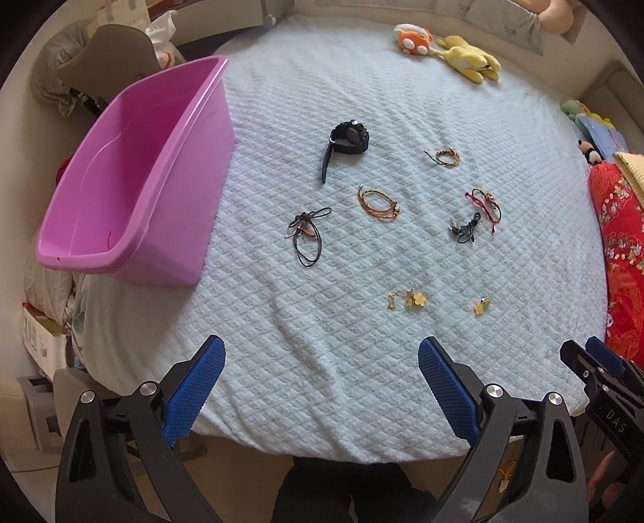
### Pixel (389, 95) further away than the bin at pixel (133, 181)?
Yes

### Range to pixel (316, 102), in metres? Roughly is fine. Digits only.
0.45

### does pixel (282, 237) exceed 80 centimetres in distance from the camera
No

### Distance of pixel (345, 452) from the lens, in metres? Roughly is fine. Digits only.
0.27

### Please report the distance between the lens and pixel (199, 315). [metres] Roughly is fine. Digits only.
0.32

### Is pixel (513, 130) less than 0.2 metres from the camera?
No

